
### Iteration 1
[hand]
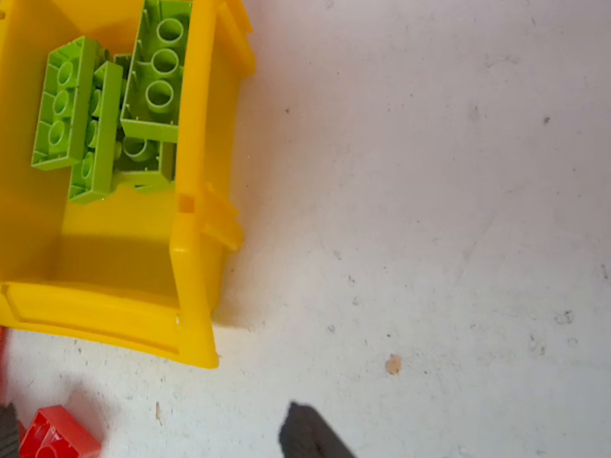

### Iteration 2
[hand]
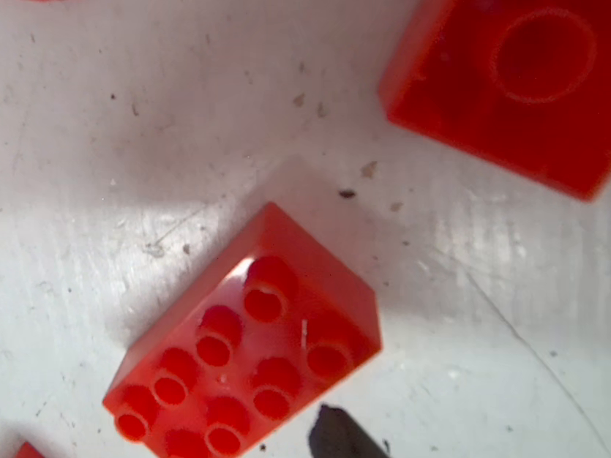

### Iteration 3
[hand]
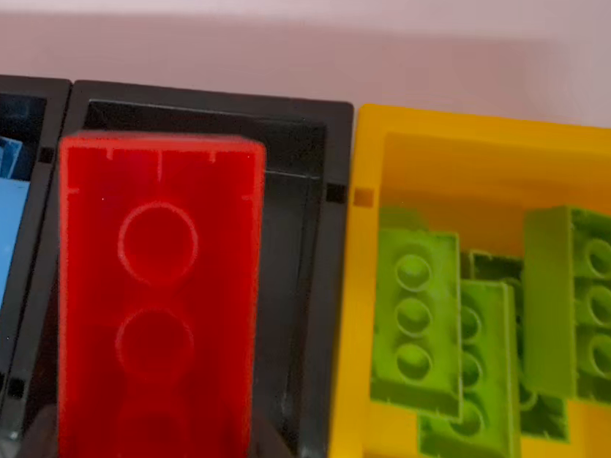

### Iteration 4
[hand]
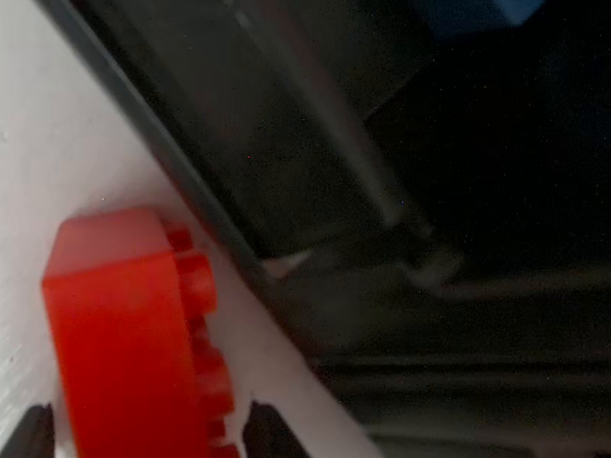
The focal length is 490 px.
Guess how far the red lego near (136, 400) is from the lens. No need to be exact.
7 cm
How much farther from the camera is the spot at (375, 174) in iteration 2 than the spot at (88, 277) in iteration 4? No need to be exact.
5 cm
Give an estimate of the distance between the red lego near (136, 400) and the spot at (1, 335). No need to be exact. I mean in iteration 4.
4 cm
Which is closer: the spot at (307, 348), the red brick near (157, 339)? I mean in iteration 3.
The red brick near (157, 339)
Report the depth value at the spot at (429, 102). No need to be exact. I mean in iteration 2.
9 cm
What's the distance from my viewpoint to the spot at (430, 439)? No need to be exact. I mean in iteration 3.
23 cm
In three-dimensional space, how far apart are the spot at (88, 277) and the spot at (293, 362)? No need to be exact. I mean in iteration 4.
6 cm
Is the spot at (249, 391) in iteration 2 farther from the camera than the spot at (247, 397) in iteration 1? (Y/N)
N
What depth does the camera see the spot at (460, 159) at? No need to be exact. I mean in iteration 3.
22 cm
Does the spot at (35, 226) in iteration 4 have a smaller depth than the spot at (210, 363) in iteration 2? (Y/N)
Y
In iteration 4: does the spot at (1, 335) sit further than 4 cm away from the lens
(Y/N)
Y
